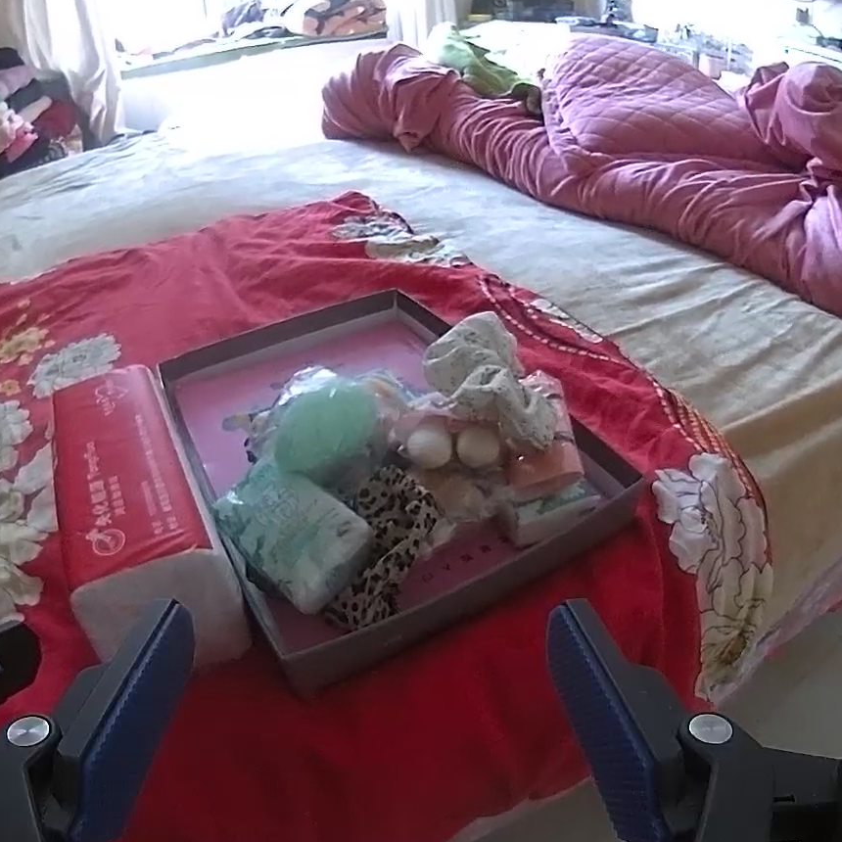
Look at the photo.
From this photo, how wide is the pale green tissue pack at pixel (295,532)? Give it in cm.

5.4cm

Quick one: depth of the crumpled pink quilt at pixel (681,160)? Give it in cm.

71.5cm

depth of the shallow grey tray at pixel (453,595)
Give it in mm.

280mm

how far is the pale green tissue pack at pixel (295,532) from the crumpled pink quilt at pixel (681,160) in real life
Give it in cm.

78.4cm

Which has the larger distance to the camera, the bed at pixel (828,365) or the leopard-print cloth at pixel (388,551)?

the bed

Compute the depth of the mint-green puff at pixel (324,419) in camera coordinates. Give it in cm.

29.9cm

